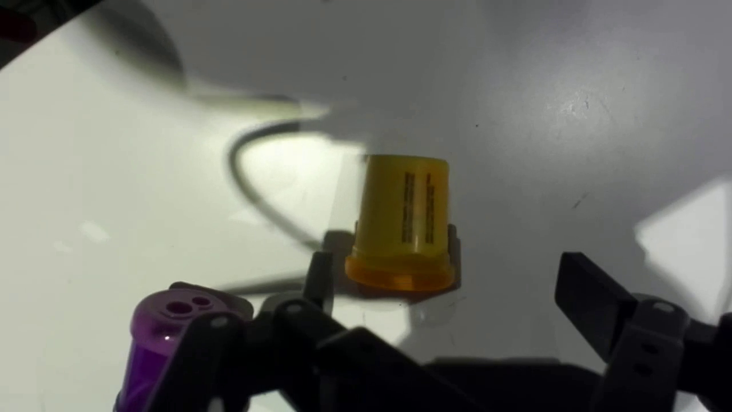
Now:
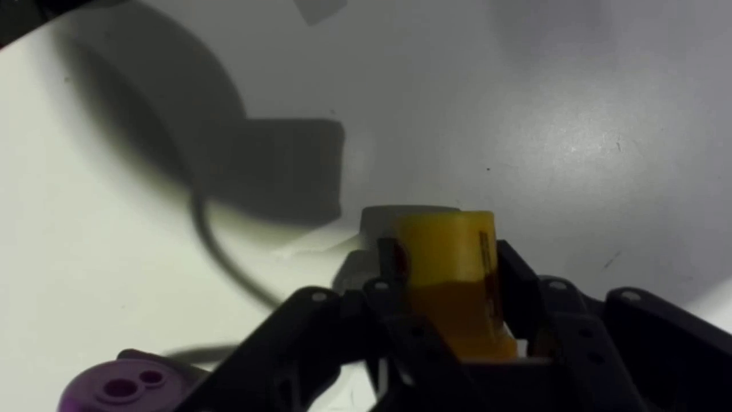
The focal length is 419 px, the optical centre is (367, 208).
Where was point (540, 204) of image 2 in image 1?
[520, 155]
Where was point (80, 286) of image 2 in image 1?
[138, 230]
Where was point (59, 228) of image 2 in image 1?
[118, 181]
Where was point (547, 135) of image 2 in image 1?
[527, 95]
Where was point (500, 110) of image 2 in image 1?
[486, 74]
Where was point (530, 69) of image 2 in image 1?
[512, 39]
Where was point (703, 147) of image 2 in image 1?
[659, 104]
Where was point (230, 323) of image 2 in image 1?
[262, 258]
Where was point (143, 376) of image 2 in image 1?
[195, 300]
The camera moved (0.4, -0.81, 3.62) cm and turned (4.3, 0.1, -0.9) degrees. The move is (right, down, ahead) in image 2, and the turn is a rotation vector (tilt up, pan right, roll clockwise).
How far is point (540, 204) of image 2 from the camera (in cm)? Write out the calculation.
Same point in image 1: (520, 155)
Lens distortion: small
Corrected for the turn = (520, 155) rotated by (-4.3, -0.1, 0.9) degrees = (519, 189)
Parallax in x = 519 - 540 = -21 px
Pixels from centre = 519 - 367 = 152 px
Depth = (focal length · move right - pixels from centre · move ahead) / parallax = (419 · 0.4 - 152 · 3.62) / (-21) = (167.6 - 550.24) / (-21) = -382.64 / (-21) = 18.2 cm
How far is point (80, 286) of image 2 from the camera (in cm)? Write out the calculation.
Same point in image 1: (138, 230)
Lens distortion: small
Corrected for the turn = (138, 230) rotated by (-4.3, -0.1, 0.9) degrees = (135, 258)
Parallax in x = 135 - 80 = 55 px
Pixels from centre = 135 - 367 = -232 px
Depth = (focal length · move right - pixels from centre · move ahead) / parallax = (419 · 0.4 - (-232) · 3.62) / 55 = (167.6 - (-839.84)) / 55 = 1007.44 / 55 = 18.3 cm
